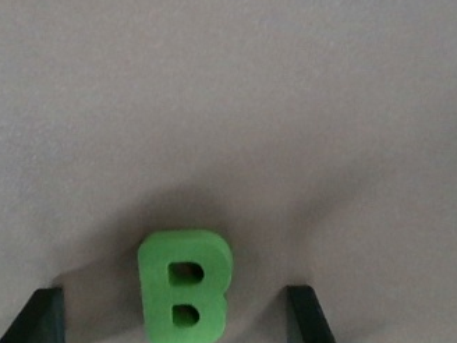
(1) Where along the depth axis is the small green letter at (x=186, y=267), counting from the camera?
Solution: 6 inches.
